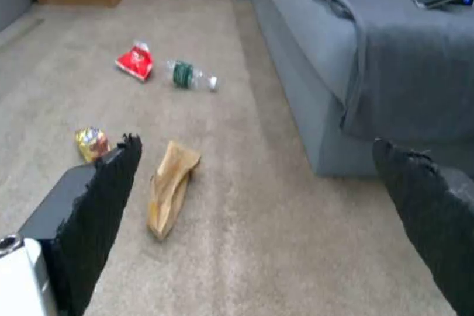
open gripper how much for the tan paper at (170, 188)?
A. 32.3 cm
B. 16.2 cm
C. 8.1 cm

C.

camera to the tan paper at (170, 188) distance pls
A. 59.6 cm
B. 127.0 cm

A.

